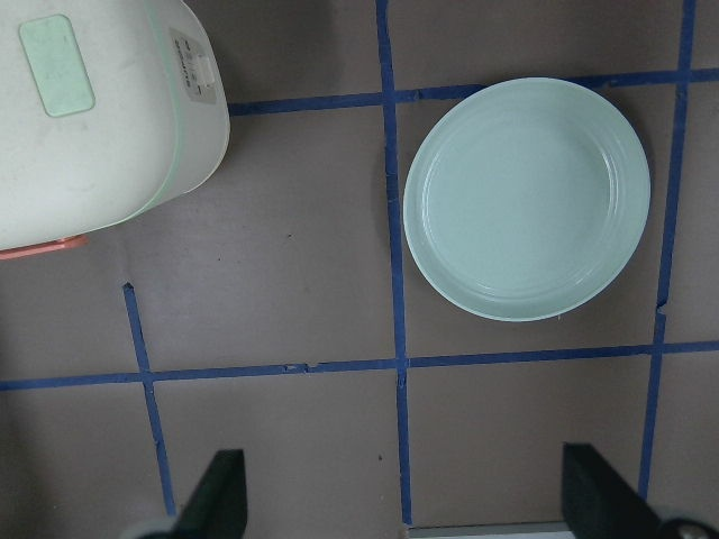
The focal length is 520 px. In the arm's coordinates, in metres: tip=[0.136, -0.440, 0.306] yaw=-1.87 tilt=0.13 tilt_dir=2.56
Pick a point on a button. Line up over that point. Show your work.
Button: pixel (55, 48)
Going straight down, the gripper lands at: (388, 259)
Offset right in the picture ≈ -0.158 m
Offset up in the picture ≈ 0.145 m
Picture right, in the arm's axes = (cos(yaw), sin(yaw)) = (cos(-1.87), sin(-1.87)) = (-0.295, -0.956)
Picture up, in the arm's axes = (-sin(yaw), cos(yaw)) = (0.956, -0.295)
Move = offset right · picture right + offset up · picture up = -0.158 · (-0.295, -0.956) + 0.145 · (0.956, -0.295) = (0.185, 0.108) m
Target = tip + move = (0.136, -0.440) + (0.185, 0.108) = (0.321, -0.332) m
Distance to move = √(0.185² + 0.108²) = 0.214 m
Lined up before moving (within 0.02 m)? 0.214 ≥ 0.02, so no
